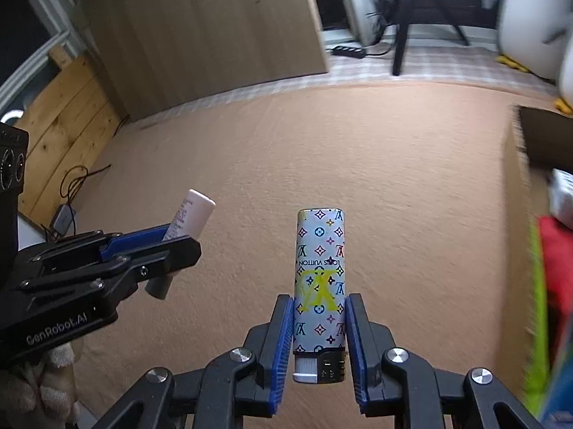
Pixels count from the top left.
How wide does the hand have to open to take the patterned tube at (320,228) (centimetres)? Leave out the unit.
2.2
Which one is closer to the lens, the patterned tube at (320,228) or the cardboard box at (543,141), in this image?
patterned tube
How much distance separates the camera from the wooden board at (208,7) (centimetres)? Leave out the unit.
34.2
